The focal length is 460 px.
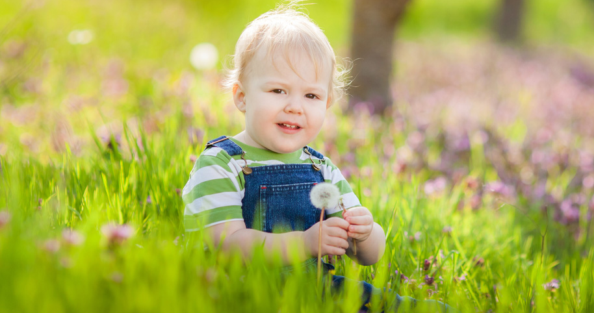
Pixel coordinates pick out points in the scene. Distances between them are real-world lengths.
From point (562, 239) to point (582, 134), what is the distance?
165 inches

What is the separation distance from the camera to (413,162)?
14.8 ft

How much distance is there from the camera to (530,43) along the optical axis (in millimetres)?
16232

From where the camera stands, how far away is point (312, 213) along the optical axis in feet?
7.36

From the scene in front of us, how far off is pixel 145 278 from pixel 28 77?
211 inches

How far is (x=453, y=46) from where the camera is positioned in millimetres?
14099

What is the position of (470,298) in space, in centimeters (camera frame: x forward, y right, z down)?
(237, 89, 73)

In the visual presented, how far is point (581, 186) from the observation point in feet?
15.5

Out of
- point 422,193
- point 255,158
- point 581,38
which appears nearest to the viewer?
point 255,158

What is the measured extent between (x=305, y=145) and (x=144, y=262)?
3.79 feet

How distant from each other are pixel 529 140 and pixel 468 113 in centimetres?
99

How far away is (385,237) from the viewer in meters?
2.30

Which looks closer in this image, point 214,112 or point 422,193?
point 422,193

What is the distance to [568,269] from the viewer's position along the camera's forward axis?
250cm

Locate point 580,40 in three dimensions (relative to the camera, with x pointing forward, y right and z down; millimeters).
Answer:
(19832, 12225, -4999)

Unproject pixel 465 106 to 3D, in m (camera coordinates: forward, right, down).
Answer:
(6.92, 2.54, -0.75)

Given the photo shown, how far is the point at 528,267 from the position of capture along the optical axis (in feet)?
9.05

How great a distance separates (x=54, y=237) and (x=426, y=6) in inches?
902

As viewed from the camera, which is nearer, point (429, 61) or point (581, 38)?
point (429, 61)

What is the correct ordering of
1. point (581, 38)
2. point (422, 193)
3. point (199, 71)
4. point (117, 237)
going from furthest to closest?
point (581, 38), point (199, 71), point (422, 193), point (117, 237)

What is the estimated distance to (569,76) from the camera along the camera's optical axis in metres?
11.1

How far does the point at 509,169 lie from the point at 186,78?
4072 mm
